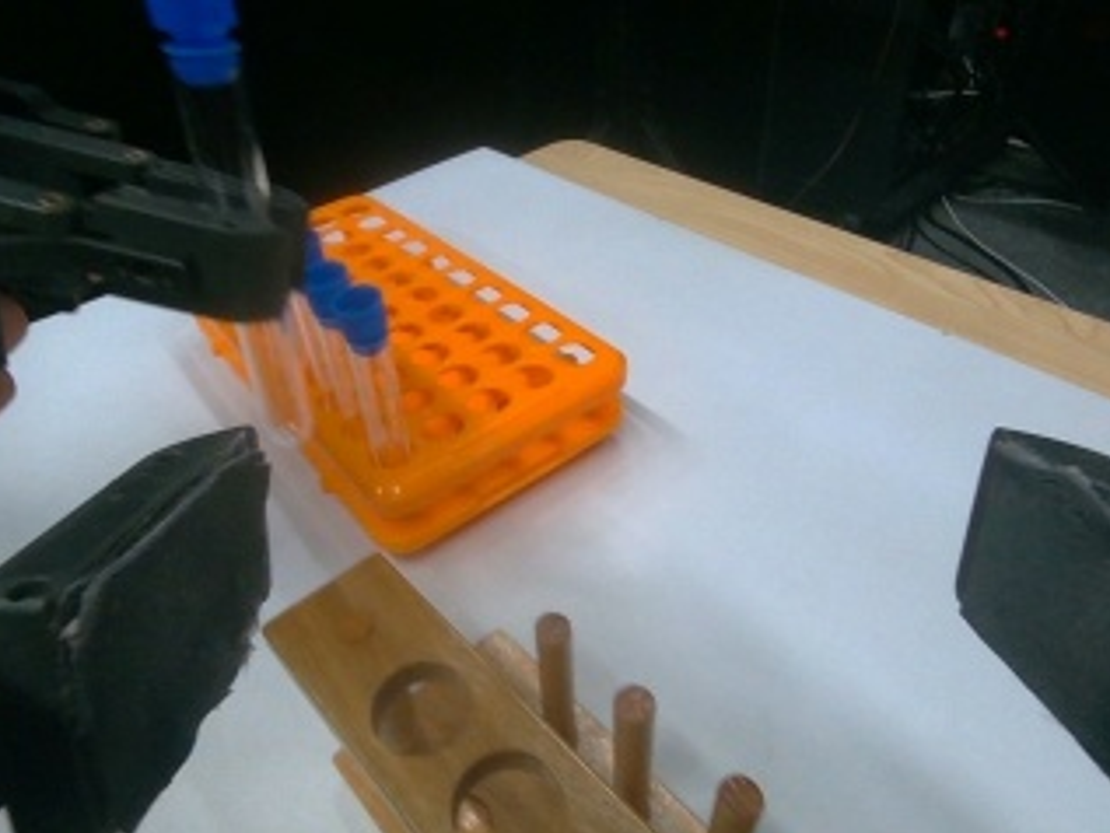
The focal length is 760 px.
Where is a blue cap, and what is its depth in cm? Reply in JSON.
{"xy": [211, 64], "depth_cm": 15.1}
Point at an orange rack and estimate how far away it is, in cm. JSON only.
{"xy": [512, 376], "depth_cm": 31.8}
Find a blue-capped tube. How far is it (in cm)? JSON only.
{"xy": [358, 306], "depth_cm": 24.4}
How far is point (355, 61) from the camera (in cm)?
116.4
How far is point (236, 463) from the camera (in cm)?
7.9
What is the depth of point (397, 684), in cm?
17.5
